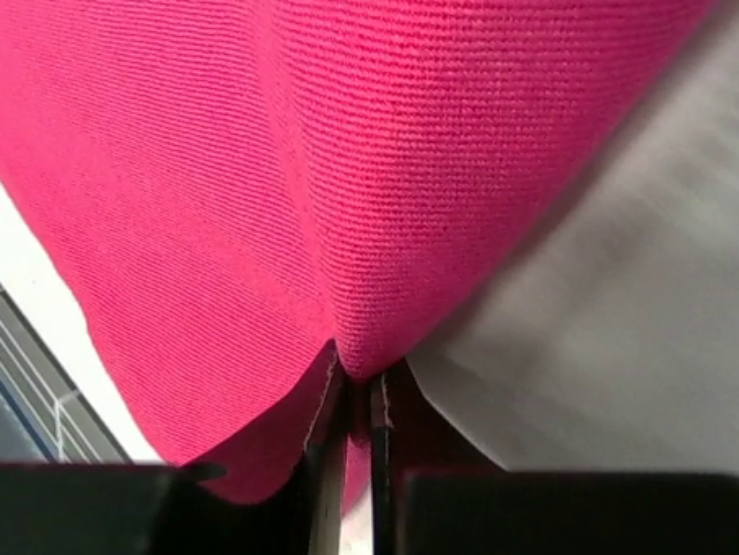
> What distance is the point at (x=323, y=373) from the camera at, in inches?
About 4.7 in.
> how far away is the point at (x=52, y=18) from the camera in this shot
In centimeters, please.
It's roughly 19.0 cm from the lens.
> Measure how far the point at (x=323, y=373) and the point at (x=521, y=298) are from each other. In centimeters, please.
Somewhere around 4.0 cm.
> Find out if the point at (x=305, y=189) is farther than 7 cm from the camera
yes
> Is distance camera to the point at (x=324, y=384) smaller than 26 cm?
yes
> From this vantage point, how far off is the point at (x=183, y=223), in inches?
Somewhere near 7.2 in.
